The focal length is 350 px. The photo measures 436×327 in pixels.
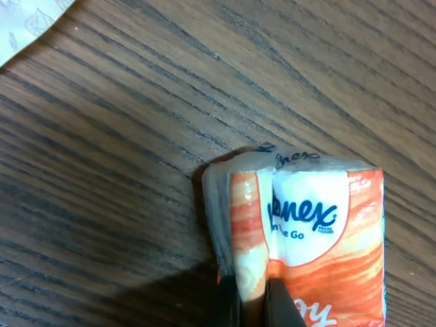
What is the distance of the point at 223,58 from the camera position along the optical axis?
107 millimetres

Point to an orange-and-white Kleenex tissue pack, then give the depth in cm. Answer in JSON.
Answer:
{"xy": [308, 244], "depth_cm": 8.8}

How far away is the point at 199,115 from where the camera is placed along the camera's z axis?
4.14 inches

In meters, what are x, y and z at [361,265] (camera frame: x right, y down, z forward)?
(0.039, 0.028, 0.089)

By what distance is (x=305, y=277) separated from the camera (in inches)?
3.52

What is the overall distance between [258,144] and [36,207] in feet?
0.21

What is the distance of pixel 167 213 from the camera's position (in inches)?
4.05

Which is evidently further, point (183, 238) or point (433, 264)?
point (433, 264)

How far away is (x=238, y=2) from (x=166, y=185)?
2.40 inches

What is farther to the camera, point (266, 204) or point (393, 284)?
point (393, 284)

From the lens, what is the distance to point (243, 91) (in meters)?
0.11

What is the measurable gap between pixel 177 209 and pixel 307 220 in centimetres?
3.8

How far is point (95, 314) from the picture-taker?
98mm

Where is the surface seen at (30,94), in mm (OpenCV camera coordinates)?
(-48, -18, 95)

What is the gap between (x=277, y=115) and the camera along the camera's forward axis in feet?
0.36

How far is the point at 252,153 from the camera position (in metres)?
0.10

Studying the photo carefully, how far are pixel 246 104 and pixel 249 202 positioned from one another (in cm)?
3.8

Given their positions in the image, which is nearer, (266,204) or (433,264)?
(266,204)
